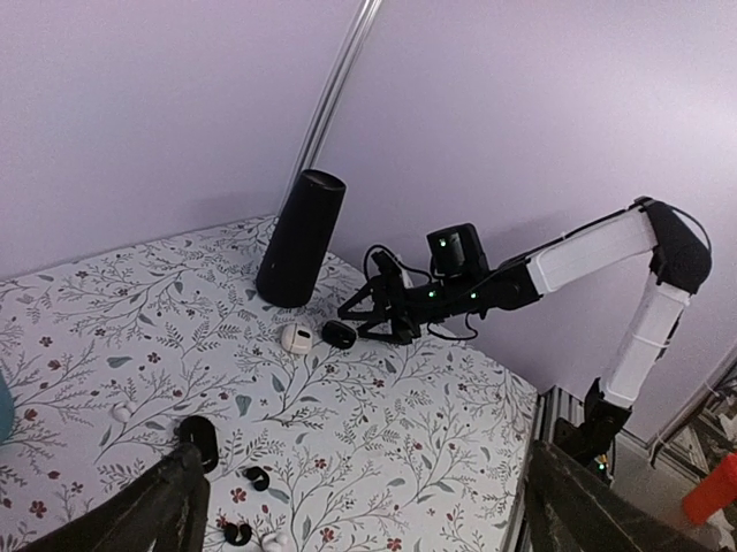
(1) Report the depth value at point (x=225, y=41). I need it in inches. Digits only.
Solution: 20.4
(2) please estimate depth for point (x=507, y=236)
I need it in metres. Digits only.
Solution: 0.722
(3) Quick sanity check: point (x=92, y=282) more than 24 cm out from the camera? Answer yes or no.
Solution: Yes
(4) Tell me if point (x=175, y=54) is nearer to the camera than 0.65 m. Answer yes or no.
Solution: Yes
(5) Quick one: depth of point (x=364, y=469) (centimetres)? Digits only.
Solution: 41.7
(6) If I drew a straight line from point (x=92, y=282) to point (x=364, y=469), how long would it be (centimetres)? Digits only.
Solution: 45.1
